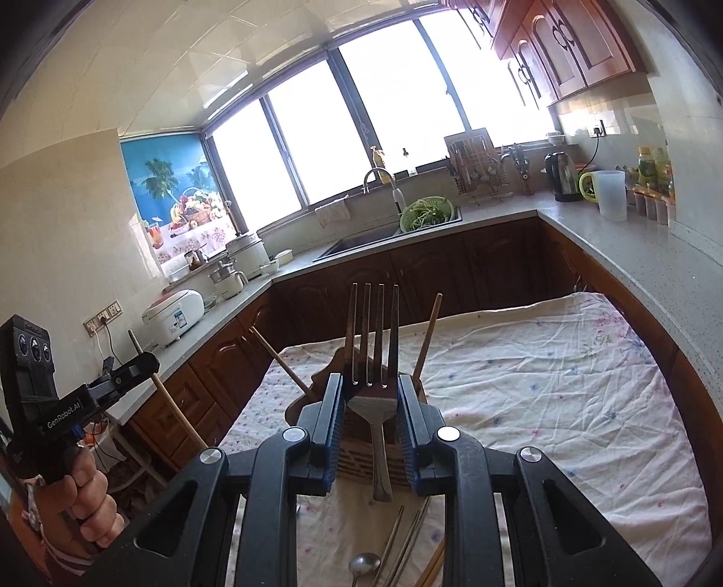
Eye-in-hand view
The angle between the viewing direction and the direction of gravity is 69 degrees.
